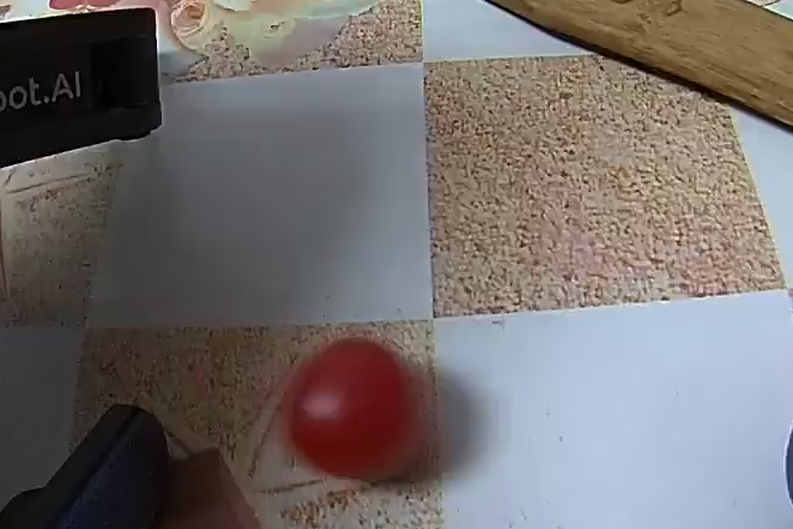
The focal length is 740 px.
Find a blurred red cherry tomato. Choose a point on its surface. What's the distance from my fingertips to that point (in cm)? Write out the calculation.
Where the fingertips would meet: at (480, 408), depth ~ 12.9 cm
Blurred red cherry tomato: at (356, 407), depth ~ 9.9 cm
Ahead = object depth - fingertip depth = 9.9 - 12.9 = -3.0 cm
Right of the fingertips ~ -1.8 cm
Down from the fingertips ~ -0.8 cm
Distance = sqrt(ahead**2 + right**2 + down**2) = sqrt((-3.0)**2 + (-1.8)**2 + (-0.8)**2) = 3.6 cm
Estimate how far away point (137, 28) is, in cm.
11.3
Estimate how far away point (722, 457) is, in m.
0.111
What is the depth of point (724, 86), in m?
0.149
